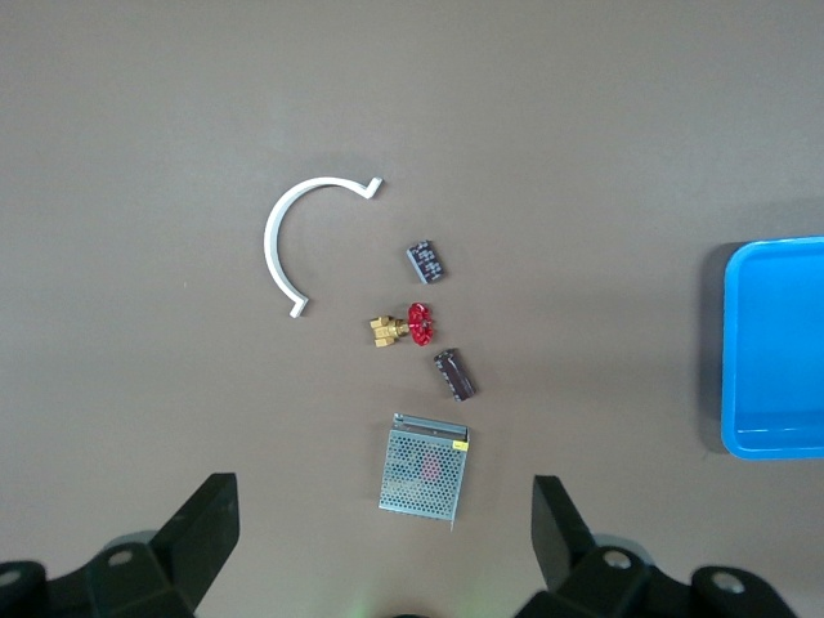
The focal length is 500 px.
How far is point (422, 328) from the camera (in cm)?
59.1
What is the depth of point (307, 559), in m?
0.70
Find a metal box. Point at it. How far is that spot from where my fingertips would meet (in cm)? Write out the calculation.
Where the fingertips would meet: pixel (384, 503), depth ≈ 16.4 cm
Metal box: pixel (428, 449), depth ≈ 62.0 cm
Forward = object depth - fingertip depth = 62.0 - 16.4 = 45.6 cm
Right of the fingertips ≈ 2.5 cm
Down from the fingertips ≈ 10.6 cm
Distance = √(forward² + right² + down²) = √(45.6² + 2.5² + 10.6²) = 46.9 cm
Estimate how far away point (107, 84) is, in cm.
61.1
